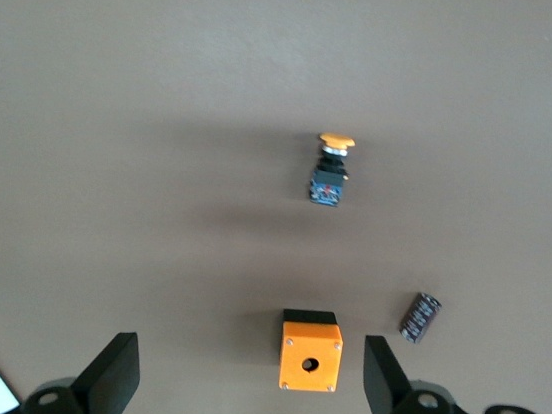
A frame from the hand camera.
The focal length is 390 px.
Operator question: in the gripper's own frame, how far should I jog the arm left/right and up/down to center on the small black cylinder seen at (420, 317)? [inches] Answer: 7.8 inches to the right, 5.1 inches down
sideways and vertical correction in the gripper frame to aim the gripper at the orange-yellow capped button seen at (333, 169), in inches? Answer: 2.9 inches to the right, 2.6 inches up
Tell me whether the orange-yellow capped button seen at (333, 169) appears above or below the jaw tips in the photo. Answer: above
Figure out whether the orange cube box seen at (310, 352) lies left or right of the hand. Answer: right
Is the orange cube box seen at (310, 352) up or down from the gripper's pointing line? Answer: down
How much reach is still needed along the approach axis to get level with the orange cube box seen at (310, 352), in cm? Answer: 29.5 centimeters
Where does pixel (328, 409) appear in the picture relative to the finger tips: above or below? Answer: below
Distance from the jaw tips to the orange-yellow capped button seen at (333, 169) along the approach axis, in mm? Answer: 289 millimeters
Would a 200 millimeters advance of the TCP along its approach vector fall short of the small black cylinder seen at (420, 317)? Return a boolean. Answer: true
